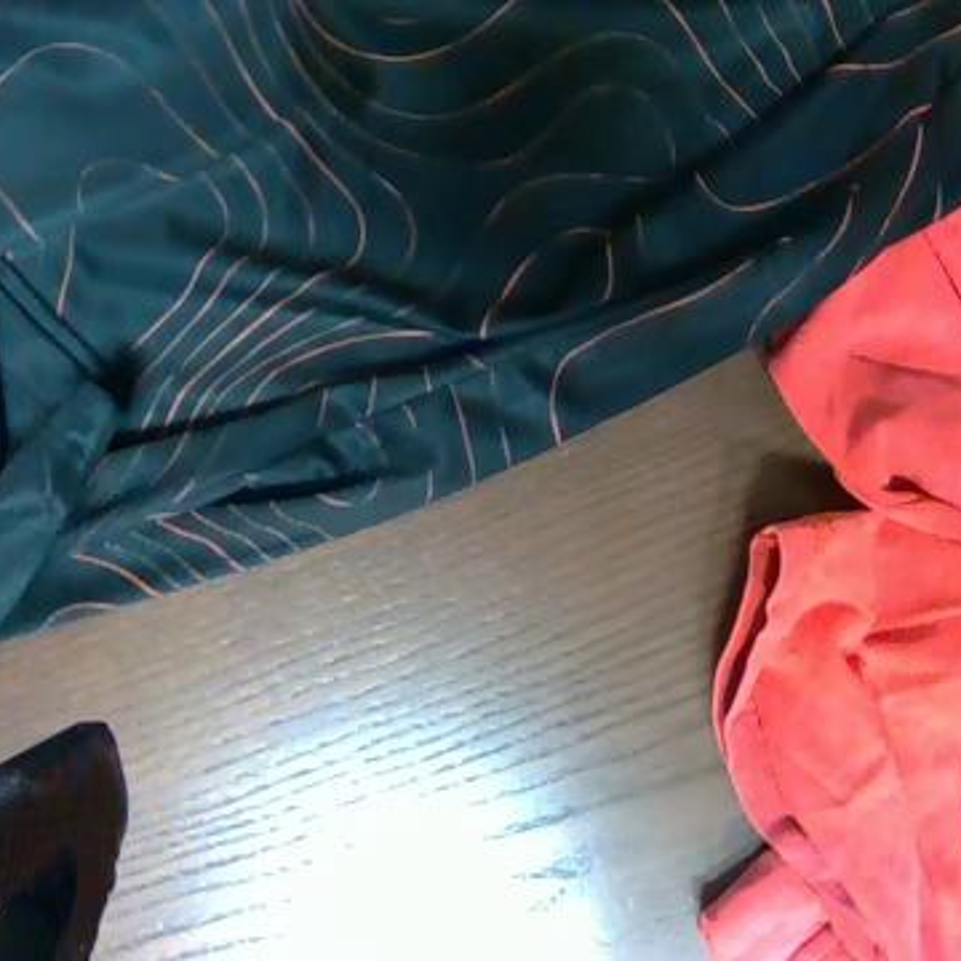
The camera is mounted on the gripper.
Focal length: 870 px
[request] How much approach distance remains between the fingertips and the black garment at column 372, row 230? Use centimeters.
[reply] Approximately 19.6 centimeters.
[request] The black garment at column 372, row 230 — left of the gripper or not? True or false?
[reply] true
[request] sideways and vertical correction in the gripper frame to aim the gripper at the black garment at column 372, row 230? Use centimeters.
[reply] Left by 5.2 centimeters / up by 3.0 centimeters.
